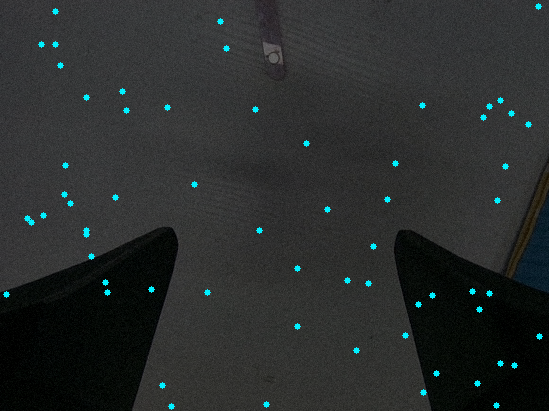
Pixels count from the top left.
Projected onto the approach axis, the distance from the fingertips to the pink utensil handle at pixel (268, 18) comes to 0.128 meters.
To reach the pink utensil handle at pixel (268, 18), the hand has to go left.
